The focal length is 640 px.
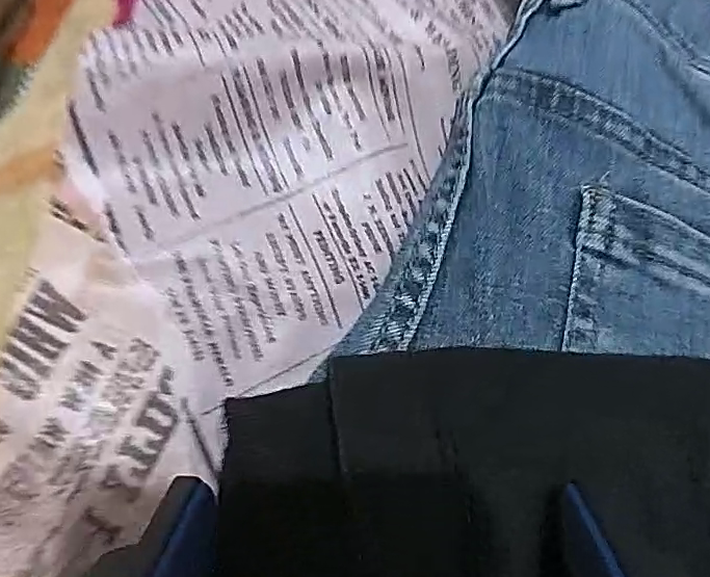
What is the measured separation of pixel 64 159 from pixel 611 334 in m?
0.166

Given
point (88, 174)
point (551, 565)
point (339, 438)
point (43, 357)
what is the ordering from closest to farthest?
point (551, 565), point (339, 438), point (43, 357), point (88, 174)

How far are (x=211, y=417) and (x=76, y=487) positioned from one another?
4.0 centimetres

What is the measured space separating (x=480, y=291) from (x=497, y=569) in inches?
3.13

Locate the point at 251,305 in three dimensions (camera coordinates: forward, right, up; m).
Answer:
(0.173, -0.028, -0.004)

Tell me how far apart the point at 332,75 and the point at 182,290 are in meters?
0.081

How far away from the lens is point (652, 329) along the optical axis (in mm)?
167

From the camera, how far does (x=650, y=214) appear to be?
17.8 cm

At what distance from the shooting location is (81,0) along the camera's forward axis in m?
0.271

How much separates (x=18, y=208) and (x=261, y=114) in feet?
0.267

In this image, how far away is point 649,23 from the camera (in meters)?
0.197

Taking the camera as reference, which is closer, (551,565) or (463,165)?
(551,565)

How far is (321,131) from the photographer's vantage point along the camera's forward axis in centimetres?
19.0

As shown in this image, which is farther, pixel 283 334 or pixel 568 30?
pixel 568 30

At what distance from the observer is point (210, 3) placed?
210mm

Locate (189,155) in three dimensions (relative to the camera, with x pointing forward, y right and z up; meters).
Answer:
(0.181, -0.048, 0.039)

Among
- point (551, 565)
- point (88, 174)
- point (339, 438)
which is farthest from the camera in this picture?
point (88, 174)

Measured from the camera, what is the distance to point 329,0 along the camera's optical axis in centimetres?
20.7

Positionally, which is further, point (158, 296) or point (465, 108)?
point (465, 108)

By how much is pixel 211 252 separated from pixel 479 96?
0.093 m

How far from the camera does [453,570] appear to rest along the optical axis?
114 millimetres

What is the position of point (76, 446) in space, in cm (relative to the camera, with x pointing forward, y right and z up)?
(14.7, -7.1, -3.9)

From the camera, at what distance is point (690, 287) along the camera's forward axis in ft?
0.564
